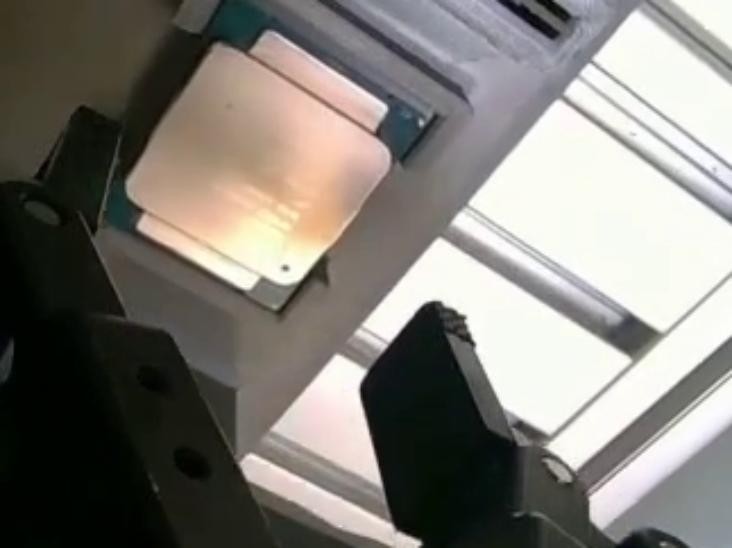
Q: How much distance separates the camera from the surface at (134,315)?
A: 20.3 centimeters
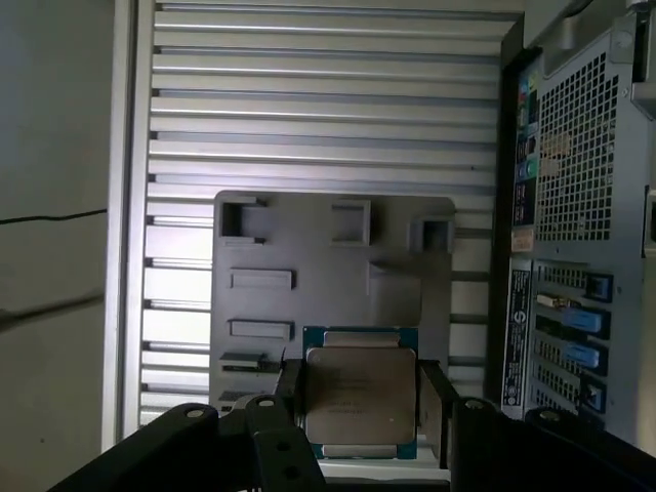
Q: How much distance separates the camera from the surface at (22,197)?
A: 121.2 centimeters
